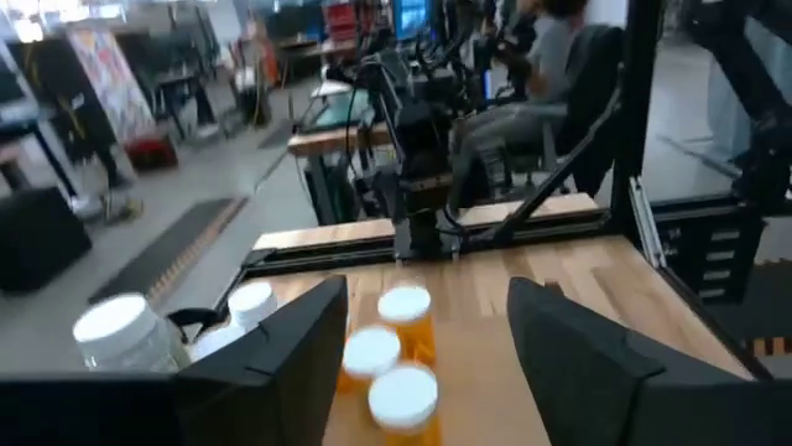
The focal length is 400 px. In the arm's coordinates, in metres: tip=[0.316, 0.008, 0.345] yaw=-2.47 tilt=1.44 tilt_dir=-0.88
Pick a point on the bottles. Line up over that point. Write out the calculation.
Bottles: pixel (405, 315)
Spot straight below the gripper: below the picture
Gap right in the picture ≈ -0.029 m
Gap up in the picture ≈ 0.163 m
Picture right, in the arm's axes = (cos(yaw), sin(yaw)) = (cos(-2.47), sin(-2.47)) = (-0.783, -0.622)
Picture up, in the arm's axes = (-sin(yaw), cos(yaw)) = (0.622, -0.783)
Move = gap right × picture right + gap up × picture up = -0.029 × (-0.783, -0.622) + 0.163 × (0.622, -0.783) = (0.124, -0.110) m
Target = tip + move = (0.316, 0.008) + (0.124, -0.110) = (0.440, -0.102) m
Length of the move = √(0.124² + (-0.110)²) = 0.166 m
Already lined up (within 0.02 m)? 0.166 ≥ 0.02, so no
